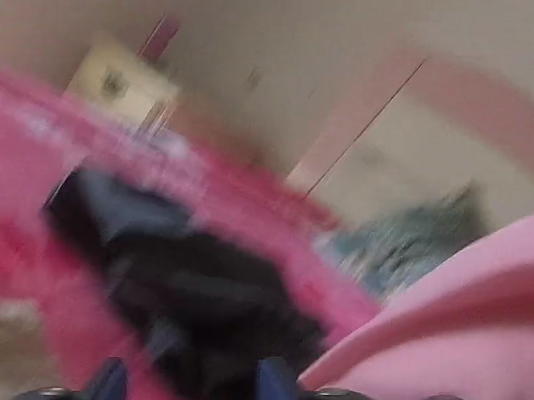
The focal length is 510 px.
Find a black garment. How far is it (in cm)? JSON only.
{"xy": [208, 308], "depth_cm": 34.3}
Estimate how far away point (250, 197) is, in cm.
90.4
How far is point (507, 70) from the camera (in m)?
1.018
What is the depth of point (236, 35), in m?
1.671
